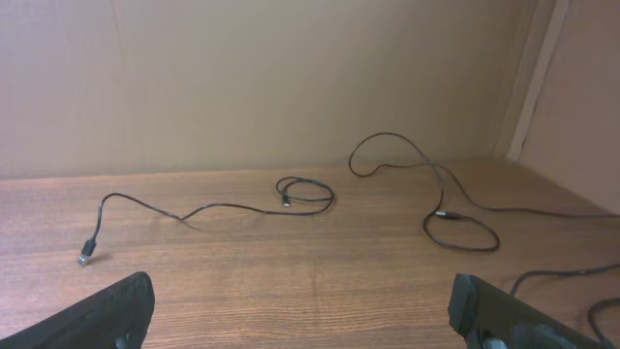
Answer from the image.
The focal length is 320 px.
* **distance from fingertips to the small plug @ (x=89, y=245):** 395 mm.
